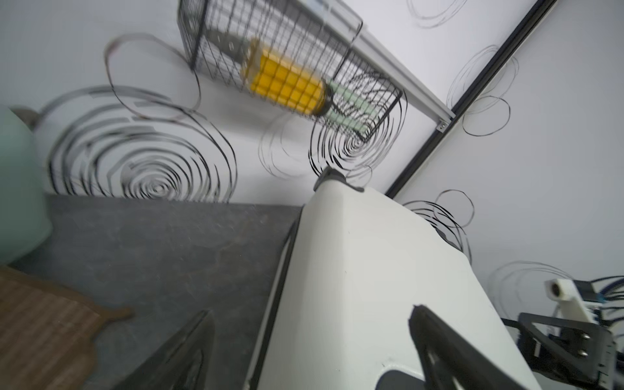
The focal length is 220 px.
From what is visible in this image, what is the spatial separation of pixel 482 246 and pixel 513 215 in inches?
4.49

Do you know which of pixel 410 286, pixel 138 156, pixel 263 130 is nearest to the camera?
pixel 410 286

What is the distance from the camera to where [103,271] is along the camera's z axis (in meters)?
0.290

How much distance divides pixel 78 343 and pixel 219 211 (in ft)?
0.890

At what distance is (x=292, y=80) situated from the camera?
232 millimetres

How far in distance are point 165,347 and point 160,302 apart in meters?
0.294

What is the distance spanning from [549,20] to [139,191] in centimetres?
108.0

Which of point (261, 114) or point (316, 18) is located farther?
point (261, 114)

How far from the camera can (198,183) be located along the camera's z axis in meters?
0.463

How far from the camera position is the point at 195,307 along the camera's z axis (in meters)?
0.316

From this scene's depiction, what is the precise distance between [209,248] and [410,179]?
747mm

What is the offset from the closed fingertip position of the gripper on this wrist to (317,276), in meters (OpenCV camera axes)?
(0.007, 0.024, 0.121)

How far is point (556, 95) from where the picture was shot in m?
0.567

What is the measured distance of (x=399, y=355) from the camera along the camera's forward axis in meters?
0.182

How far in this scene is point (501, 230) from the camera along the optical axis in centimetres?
63.2

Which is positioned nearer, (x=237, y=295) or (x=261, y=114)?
(x=237, y=295)

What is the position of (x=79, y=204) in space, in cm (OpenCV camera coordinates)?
(-35.3, 1.2, 33.3)

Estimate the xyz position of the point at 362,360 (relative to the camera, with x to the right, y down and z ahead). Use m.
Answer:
(0.039, 0.117, 0.166)

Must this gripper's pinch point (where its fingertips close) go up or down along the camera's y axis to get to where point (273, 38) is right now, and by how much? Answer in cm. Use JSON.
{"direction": "up", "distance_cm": 27.6}

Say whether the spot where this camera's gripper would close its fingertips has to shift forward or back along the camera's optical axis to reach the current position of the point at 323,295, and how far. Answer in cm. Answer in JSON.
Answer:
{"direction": "forward", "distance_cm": 10.5}

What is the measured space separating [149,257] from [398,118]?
64.6 cm

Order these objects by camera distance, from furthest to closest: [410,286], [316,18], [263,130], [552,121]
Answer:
1. [552,121]
2. [263,130]
3. [316,18]
4. [410,286]

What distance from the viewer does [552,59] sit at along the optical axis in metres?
0.579

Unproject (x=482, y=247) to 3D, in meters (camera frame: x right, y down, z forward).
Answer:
(0.525, 0.146, 0.663)

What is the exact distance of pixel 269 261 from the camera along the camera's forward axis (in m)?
0.444

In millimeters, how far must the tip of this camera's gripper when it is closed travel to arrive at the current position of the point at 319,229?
168

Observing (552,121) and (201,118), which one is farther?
(552,121)
